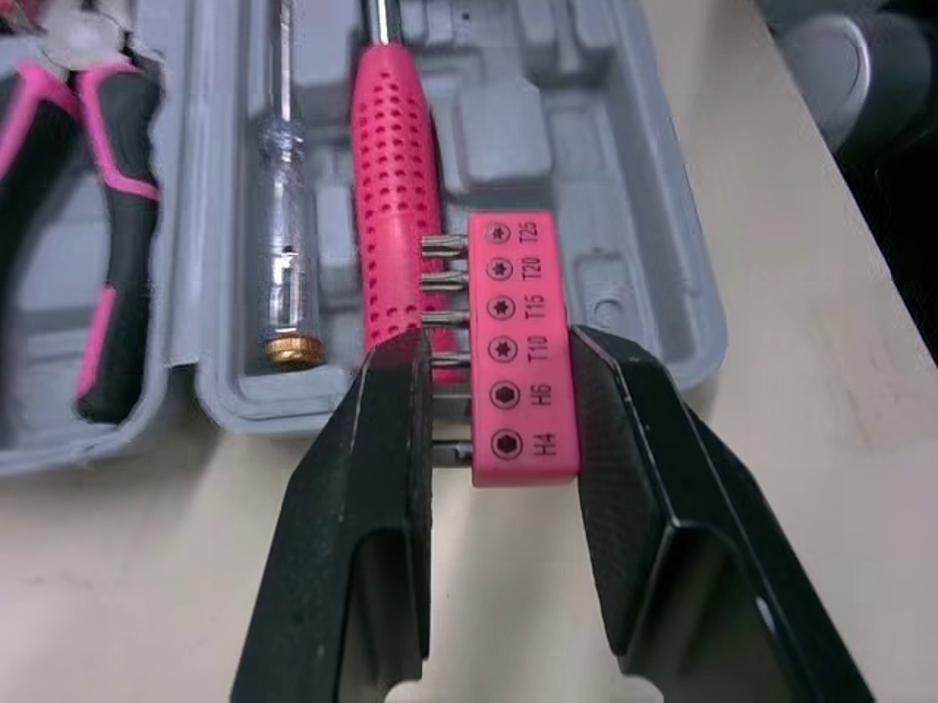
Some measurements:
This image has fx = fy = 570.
For the pink bit holder at (x=519, y=343), the width is 0.6 inches.
The distance of the screwdriver at (x=282, y=177) from the pink bit holder at (x=519, y=343) is about 3.7 inches.
